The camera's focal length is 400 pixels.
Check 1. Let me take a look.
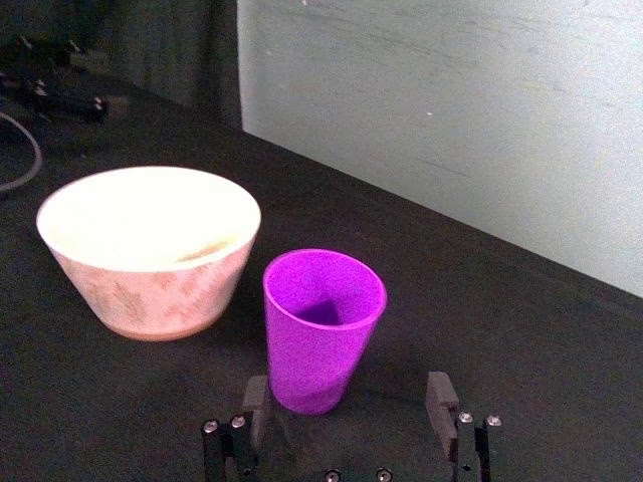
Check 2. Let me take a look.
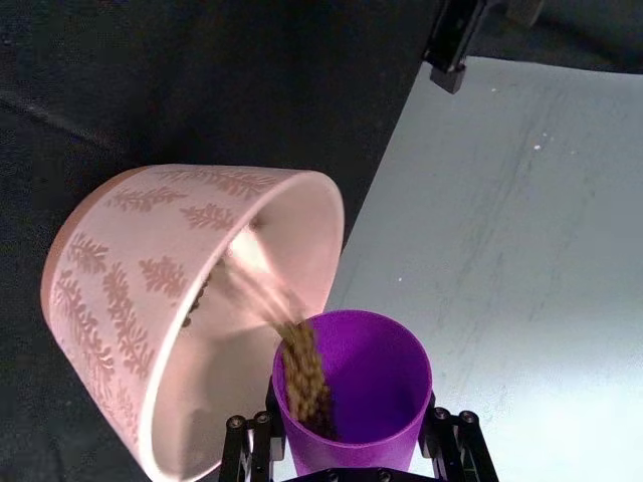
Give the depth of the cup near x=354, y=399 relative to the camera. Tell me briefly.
It's 6.7 inches away.
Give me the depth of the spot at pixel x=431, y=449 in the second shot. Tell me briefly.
5.4 inches.
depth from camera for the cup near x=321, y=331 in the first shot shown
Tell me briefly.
Maybe 7.2 inches.
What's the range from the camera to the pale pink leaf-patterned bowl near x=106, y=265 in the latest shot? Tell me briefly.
Approximately 5.1 inches.
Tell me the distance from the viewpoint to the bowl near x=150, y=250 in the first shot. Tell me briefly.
It's roughly 12.6 inches from the lens.
